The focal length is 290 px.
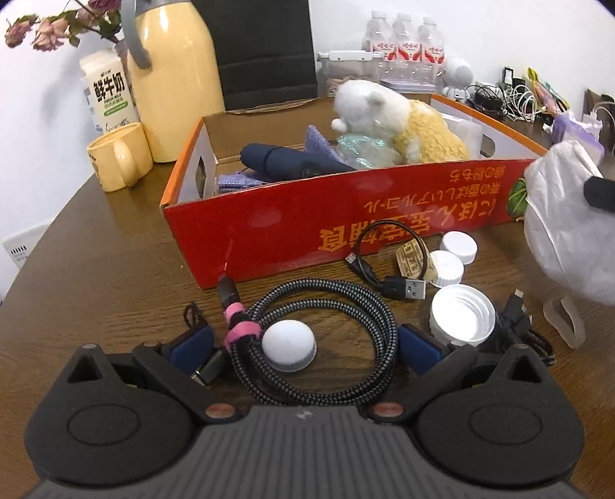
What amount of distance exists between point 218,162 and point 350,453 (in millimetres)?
368

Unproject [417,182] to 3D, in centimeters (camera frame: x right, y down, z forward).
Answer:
(7.0, -4.7, 16.8)

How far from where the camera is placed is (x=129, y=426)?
0.046 m

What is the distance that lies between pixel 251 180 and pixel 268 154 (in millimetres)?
26

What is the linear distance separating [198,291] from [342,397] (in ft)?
0.414

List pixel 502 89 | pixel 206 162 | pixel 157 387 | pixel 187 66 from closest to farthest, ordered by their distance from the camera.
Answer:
pixel 157 387
pixel 206 162
pixel 187 66
pixel 502 89

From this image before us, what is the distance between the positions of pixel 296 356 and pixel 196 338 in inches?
2.07

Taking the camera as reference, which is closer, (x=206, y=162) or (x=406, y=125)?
(x=406, y=125)

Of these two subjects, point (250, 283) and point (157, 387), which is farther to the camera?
point (250, 283)

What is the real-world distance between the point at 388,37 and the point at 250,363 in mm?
667

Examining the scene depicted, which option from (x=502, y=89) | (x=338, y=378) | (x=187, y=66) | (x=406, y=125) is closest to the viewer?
(x=338, y=378)

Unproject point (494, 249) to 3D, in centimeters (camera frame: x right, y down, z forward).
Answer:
(15.6, -0.6, 20.2)

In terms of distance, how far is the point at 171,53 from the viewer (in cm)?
29.0

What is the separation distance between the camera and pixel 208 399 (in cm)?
6.4

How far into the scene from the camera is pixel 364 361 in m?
0.148

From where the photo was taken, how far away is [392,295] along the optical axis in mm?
175

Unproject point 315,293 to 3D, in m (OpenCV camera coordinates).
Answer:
(0.006, 0.024, 0.185)

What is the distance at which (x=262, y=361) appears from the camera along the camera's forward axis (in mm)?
136

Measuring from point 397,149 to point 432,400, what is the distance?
23.1 centimetres

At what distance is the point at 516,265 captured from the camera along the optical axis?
187 mm

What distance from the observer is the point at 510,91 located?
0.528m

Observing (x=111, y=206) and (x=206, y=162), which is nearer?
(x=206, y=162)

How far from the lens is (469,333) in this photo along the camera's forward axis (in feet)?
0.444
